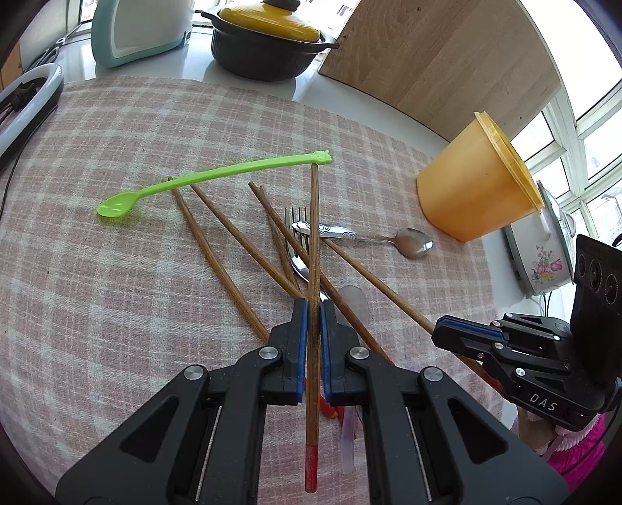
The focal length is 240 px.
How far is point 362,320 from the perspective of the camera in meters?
0.184

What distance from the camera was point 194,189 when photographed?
0.167 metres

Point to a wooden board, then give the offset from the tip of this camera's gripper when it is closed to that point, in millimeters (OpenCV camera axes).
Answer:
(439,62), offset (240, -378, 170)

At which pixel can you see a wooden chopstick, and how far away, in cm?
[314,233], 13.0 cm

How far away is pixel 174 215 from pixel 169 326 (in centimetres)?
7.9

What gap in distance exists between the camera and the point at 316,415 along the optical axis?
0.105 m

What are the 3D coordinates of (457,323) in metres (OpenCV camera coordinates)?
(0.103, 0.055, 0.140)

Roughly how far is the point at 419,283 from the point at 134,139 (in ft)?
1.037

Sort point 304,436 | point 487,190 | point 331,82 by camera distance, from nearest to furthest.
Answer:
point 304,436 → point 487,190 → point 331,82

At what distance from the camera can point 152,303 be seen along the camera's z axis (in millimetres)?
127

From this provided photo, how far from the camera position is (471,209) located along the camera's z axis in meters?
0.235

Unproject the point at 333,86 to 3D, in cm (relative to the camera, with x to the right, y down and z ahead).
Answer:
(3.7, -26.5, 33.4)

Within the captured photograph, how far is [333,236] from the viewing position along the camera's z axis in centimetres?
20.5

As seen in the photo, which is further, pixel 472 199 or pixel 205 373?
pixel 472 199

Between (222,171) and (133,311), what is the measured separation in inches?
4.24

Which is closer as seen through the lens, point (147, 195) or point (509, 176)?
point (147, 195)

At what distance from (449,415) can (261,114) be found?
11.11 inches

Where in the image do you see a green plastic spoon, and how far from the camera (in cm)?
(209, 174), 13.3 cm

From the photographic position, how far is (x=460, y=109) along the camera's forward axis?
0.391m

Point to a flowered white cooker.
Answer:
[544,256]

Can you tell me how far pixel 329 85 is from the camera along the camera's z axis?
33.0cm
